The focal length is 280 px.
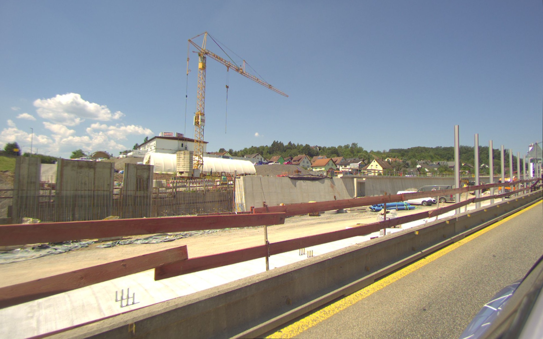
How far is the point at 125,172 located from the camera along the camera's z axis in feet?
86.9

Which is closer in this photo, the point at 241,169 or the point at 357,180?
the point at 357,180

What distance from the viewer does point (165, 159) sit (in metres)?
59.4

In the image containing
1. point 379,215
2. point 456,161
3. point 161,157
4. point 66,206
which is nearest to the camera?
point 379,215

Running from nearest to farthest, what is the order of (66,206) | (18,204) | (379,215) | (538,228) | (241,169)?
(538,228) < (379,215) < (18,204) < (66,206) < (241,169)

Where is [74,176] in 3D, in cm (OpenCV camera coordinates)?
(-1641, 85, 2381)

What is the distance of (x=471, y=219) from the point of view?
6891 millimetres

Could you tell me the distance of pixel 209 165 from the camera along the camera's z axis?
2568 inches

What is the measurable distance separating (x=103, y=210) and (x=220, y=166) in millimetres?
42300

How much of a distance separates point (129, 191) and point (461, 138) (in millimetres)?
27415

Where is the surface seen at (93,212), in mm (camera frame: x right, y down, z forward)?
(-15252, 3852, 24598)

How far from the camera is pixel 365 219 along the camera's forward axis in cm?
2314

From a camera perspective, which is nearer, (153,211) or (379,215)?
(379,215)

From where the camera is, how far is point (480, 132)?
2173 centimetres

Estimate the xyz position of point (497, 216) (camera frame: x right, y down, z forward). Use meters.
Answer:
(6.80, 1.45, 8.32)

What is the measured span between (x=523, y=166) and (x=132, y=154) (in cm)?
7438

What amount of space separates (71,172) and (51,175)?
1.89 m

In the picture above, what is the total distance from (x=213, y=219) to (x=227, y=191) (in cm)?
1189

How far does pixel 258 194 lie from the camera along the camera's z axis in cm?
3418

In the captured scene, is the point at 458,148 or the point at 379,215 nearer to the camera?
the point at 379,215

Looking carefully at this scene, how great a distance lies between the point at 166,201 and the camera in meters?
30.4

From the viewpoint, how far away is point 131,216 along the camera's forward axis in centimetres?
2657

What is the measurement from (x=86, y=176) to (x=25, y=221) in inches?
205
